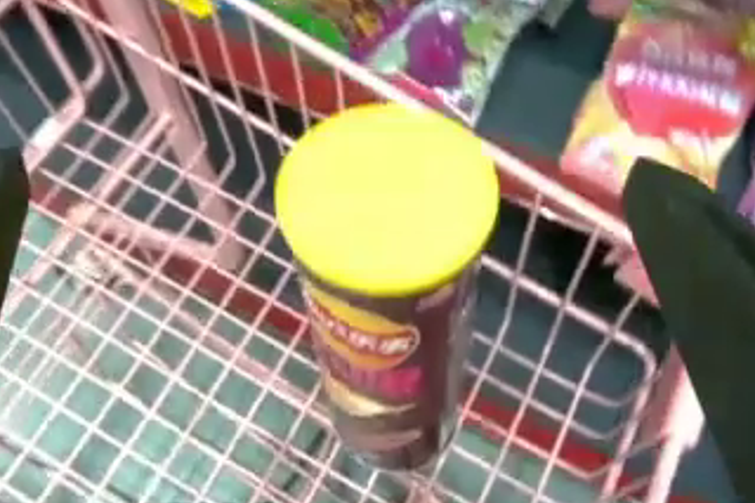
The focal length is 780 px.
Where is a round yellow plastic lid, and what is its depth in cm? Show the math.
Position in the image: (385, 187)
Endpoints: (277, 177), (494, 223)
Apparent size = √((494 - 277)² + (223 - 177)²) = 222 px
Actual size ≈ 6.7 cm
Distance = focal length · actual size / apparent size = 780 · 6.7 / 222 = 23.5 cm
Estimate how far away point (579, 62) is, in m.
0.64
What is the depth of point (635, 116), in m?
0.59
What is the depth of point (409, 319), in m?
0.24
